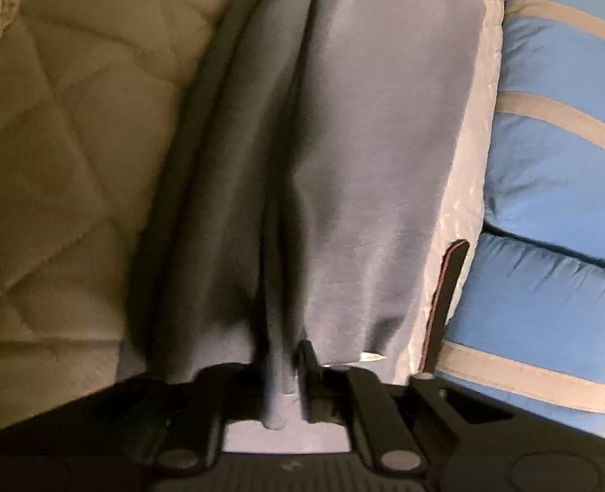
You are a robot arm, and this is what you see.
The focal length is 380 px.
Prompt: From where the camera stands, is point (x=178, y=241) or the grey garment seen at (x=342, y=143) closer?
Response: Point (x=178, y=241).

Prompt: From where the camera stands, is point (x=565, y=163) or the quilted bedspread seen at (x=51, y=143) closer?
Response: The quilted bedspread seen at (x=51, y=143).

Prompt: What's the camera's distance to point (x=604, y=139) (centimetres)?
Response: 43.5 centimetres.

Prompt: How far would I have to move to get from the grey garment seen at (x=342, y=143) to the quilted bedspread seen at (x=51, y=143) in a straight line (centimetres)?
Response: 10.3 centimetres.

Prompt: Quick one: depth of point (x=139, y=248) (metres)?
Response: 0.117 metres.

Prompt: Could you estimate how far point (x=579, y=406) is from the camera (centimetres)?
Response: 40.9 centimetres.

